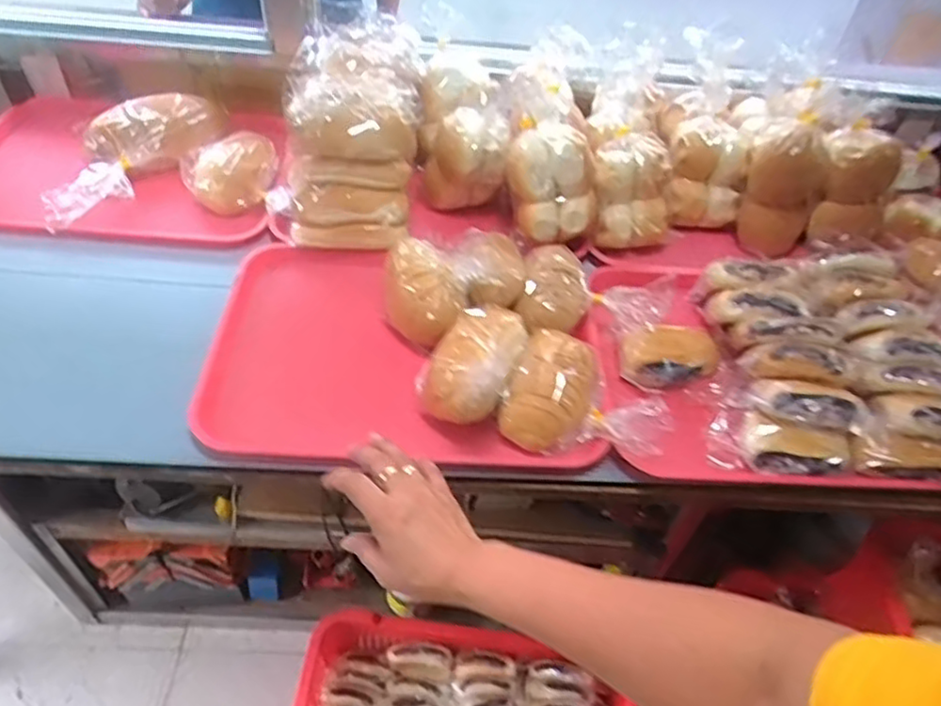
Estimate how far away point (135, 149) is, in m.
0.832
